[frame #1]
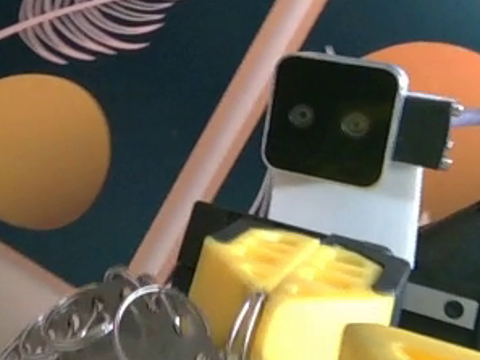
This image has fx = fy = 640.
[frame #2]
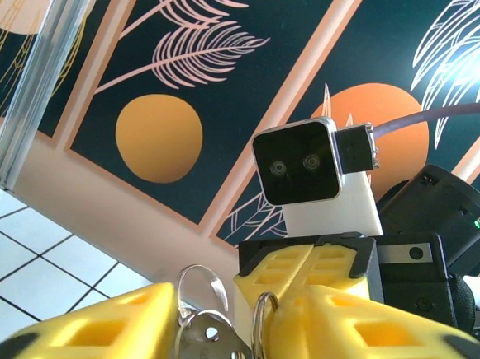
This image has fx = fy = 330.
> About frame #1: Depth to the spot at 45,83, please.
66.8 cm.
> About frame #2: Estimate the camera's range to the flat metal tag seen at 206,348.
11.0 cm.
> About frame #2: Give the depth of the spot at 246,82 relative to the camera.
60.4 cm.
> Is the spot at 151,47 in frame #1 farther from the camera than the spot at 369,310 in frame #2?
Yep.
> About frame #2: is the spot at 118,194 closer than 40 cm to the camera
Nope.
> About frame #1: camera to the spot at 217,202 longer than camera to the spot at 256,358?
Yep.
